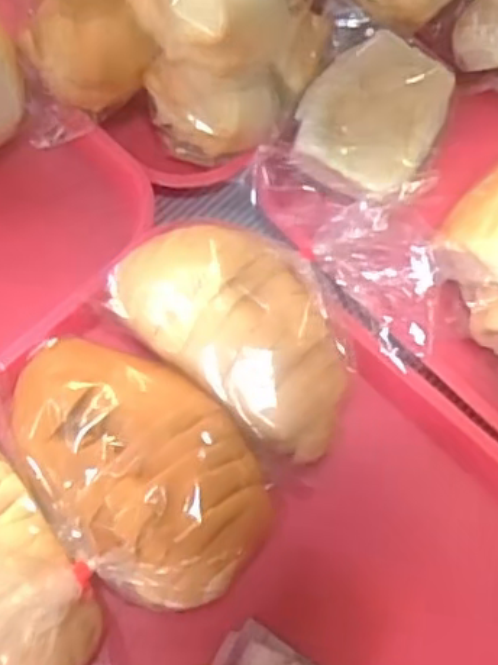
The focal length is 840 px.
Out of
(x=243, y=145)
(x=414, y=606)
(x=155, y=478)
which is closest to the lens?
(x=155, y=478)

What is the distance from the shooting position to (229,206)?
49.0 centimetres

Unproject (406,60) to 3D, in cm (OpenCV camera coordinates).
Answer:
(9.0, -15.8, 49.2)

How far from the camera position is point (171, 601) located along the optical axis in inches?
14.84

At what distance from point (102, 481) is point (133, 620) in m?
0.081

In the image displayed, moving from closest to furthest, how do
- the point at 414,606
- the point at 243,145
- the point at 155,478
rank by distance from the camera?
the point at 155,478, the point at 414,606, the point at 243,145

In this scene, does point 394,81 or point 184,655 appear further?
point 394,81

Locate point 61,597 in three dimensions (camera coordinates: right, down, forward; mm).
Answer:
(-79, 112, 351)

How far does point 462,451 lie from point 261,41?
241mm

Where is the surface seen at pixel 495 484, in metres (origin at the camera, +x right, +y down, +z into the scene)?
(0.123, 0.076, 0.430)

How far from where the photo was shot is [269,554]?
42.3 cm

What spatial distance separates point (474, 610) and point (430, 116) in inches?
10.70

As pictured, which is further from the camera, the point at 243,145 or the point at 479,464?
the point at 243,145

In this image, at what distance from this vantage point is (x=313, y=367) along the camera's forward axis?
39.7 centimetres

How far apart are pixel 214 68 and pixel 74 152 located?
0.379 ft

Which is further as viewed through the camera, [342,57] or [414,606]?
[342,57]

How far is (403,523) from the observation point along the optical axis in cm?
42.9

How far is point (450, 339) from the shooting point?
47.0cm

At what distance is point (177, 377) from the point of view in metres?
0.409

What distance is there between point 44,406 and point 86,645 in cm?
11.0

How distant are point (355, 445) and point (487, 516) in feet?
0.238

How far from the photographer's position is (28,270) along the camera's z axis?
1.672 ft

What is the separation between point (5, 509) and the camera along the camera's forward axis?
367 mm
